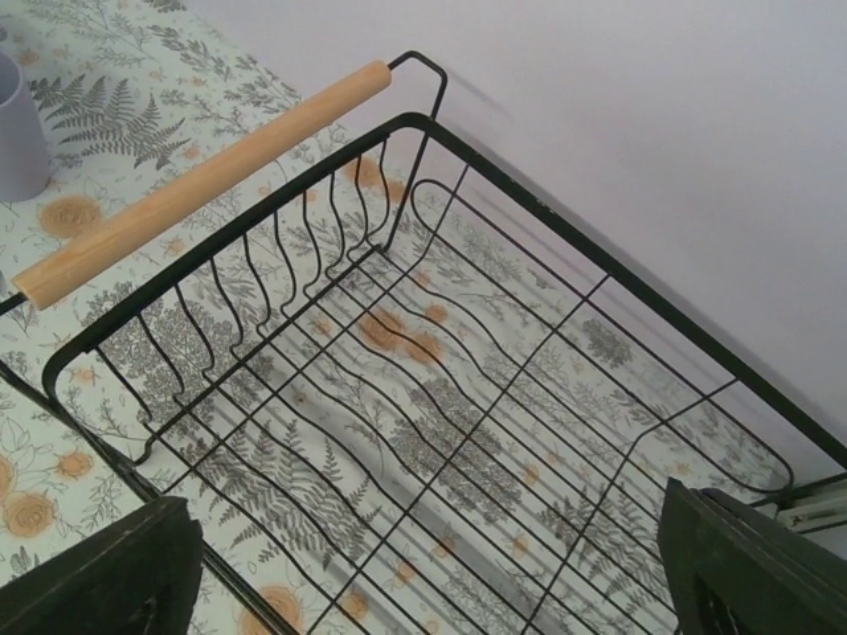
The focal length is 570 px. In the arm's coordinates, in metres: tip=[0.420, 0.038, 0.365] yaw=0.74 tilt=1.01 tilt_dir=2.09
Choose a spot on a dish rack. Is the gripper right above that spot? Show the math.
Dish rack: pixel (418, 396)
Spot straight below the gripper: (285, 618)
Offset right in the image ≈ 0.088 m
Offset up in the image ≈ 0.171 m
Image right, in the arm's axes = (cos(yaw), sin(yaw)) = (cos(0.74), sin(0.74)) = (0.738, 0.674)
Image up, in the arm's axes = (-sin(yaw), cos(yaw)) = (-0.674, 0.738)
Move = offset right × image right + offset up × image up = 0.088 × (0.738, 0.674) + 0.171 × (-0.674, 0.738) = (-0.050, 0.186) m
Goal = tip + move = (0.420, 0.038) + (-0.050, 0.186) = (0.370, 0.224) m
Length of the move = √((-0.050)² + 0.186²) = 0.193 m
Lined up (within 0.02 m)? 0.193 ≥ 0.02, so no
